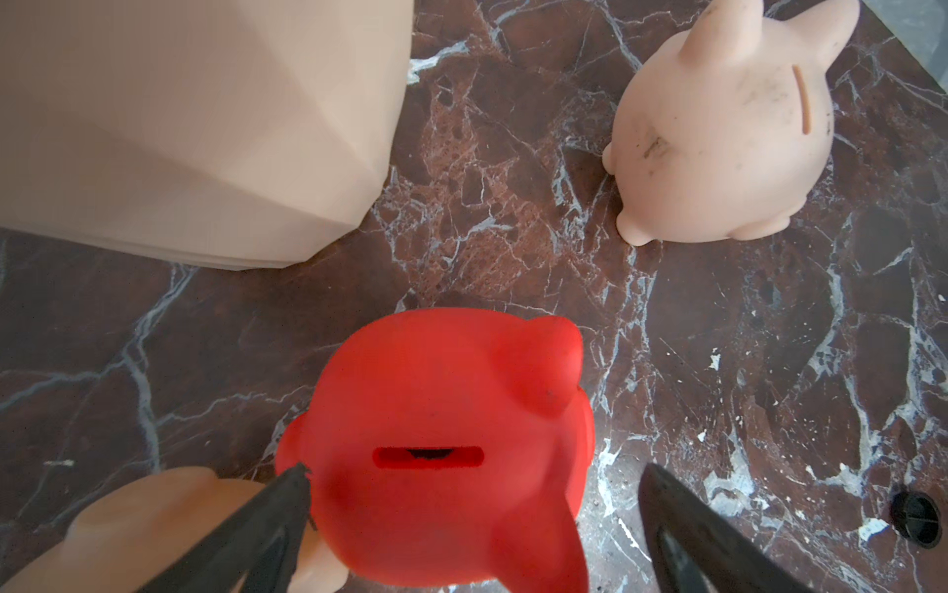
### If the image is revealed gradually from the bottom up, which of the peach-tan piggy bank near (716, 155) or the red piggy bank near (442, 439) appears first?
the red piggy bank

### Would cropping away the left half of this picture keep the peach-tan piggy bank near (716, 155) in view?
yes

### Which side of the peach-tan piggy bank near (716, 155) needs a block so the red piggy bank near (442, 439) can't slide sideways into it, right or left, from the camera's view?
left

### Treating the image as a 2D array with row 0 at the bottom, is the red piggy bank near (442, 439) in a higher-numbered row than the peach-tan piggy bank near (716, 155)?
no

### To make the red piggy bank near (442, 439) as far from the camera as the peach-tan piggy bank near (716, 155), which way would the red piggy bank near (442, 439) need to move, toward the camera or away from the camera?
away from the camera

